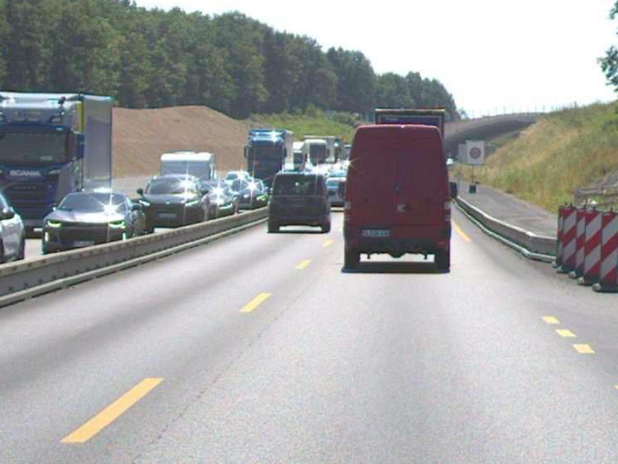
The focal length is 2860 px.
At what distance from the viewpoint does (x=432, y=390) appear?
70.7 ft

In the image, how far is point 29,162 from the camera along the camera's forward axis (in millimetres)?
77477

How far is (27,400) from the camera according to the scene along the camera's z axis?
20101 mm

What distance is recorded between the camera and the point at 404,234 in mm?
50789

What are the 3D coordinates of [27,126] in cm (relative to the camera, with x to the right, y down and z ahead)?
(-754, -281, 7723)

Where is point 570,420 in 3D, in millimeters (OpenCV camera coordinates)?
(1755, 1250, 19099)

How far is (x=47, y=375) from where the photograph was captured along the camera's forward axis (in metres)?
23.1

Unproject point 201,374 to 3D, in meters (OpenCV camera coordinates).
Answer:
(-0.88, 1.15, 23.38)

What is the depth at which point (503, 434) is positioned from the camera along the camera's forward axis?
1791 cm

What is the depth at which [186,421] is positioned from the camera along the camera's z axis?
18763 mm

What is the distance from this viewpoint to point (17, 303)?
34620 mm

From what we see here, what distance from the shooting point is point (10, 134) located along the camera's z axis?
78051 mm
